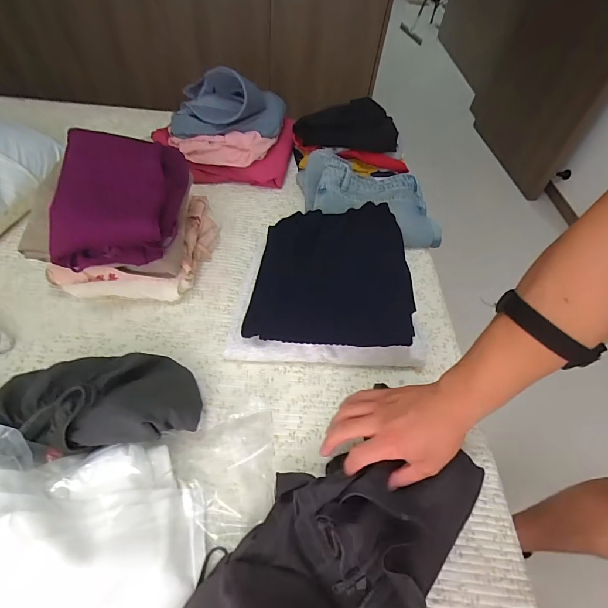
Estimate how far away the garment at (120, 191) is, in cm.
56.3
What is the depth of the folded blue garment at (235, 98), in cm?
82.2
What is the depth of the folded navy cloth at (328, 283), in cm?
62.3
